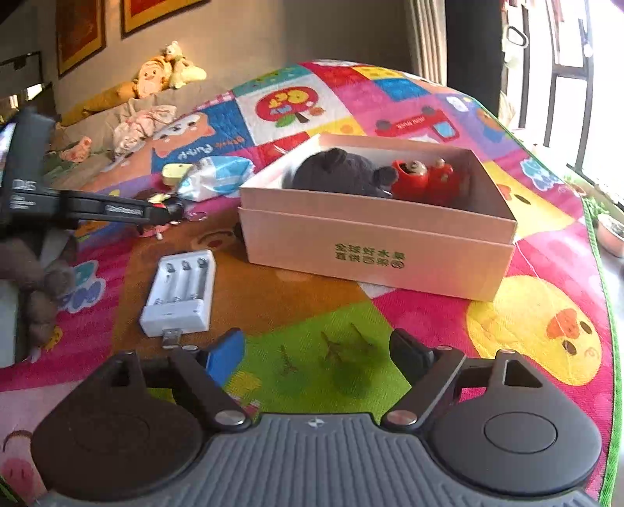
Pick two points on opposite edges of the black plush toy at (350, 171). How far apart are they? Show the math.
Actual size: about 9.0 cm
Edges: (299, 167), (397, 176)
Size in pixels = sqrt((397 - 299)^2 + (176 - 167)^2) = 98 px
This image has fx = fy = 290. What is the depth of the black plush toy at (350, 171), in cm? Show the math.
Depth = focal length * actual size / size in pixels = 290 * 9.0 / 98 = 26.6 cm
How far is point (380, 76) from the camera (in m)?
0.558
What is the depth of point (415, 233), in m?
0.178
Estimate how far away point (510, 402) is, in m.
0.054
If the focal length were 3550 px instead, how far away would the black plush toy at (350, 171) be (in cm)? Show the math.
Depth = focal length * actual size / size in pixels = 3550 * 9.0 / 98 = 326.0 cm
